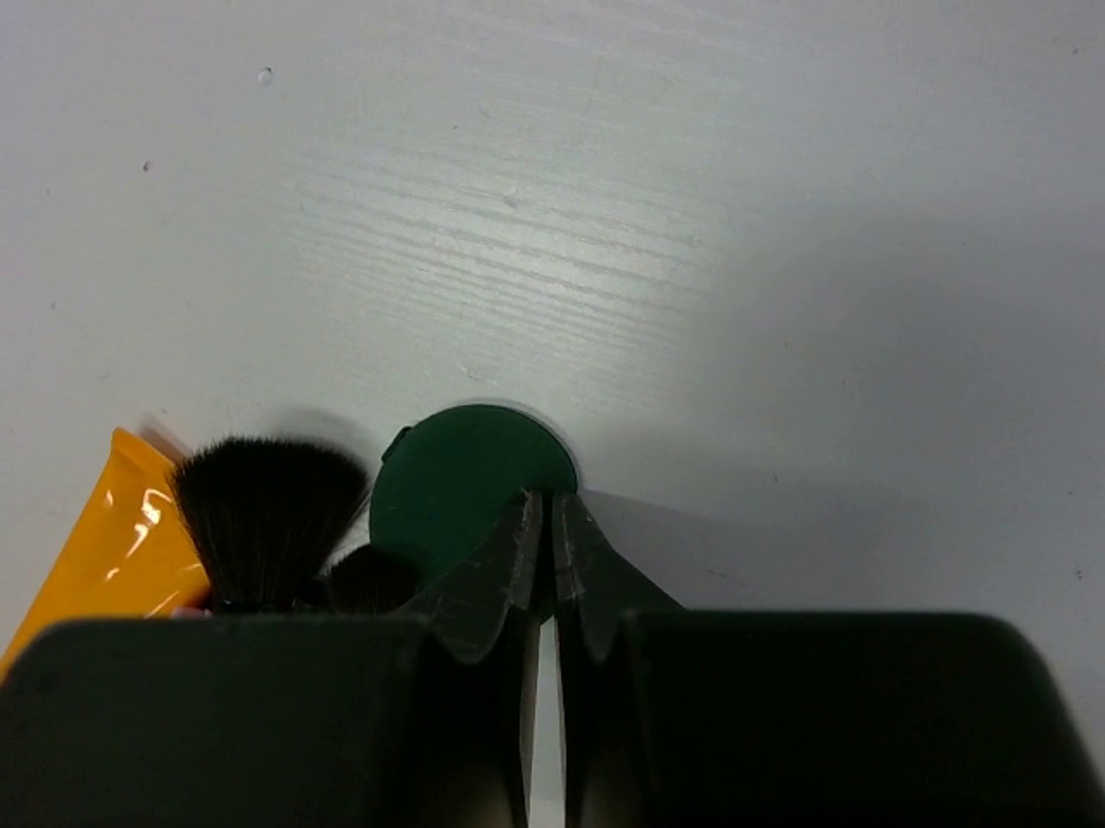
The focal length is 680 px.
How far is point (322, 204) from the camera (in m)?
0.154
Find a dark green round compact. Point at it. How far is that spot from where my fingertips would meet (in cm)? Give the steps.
Where the fingertips would meet: at (546, 506), depth ≈ 14.9 cm
Dark green round compact: at (453, 485), depth ≈ 15.1 cm
Forward = object depth - fingertip depth = 15.1 - 14.9 = 0.2 cm
Right of the fingertips ≈ -2.1 cm
Down from the fingertips ≈ -0.4 cm
Total distance = sqrt(forward^2 + right^2 + down^2) = sqrt(0.2^2 + (-2.1)^2 + (-0.4)^2) = 2.1 cm
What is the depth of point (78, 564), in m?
0.168
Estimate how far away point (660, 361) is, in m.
0.142
